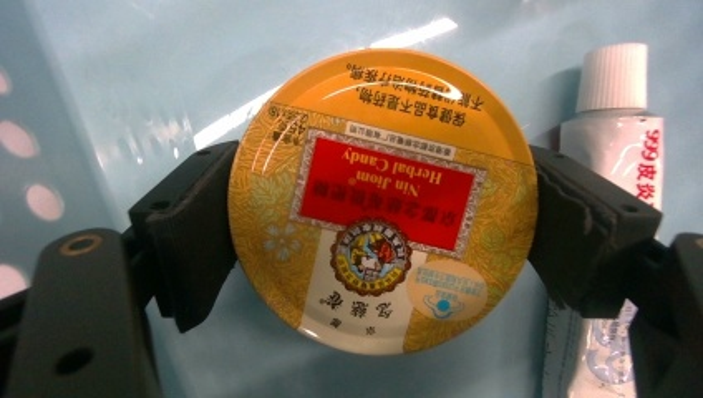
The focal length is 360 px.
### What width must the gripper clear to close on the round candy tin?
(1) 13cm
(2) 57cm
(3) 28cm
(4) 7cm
(4)

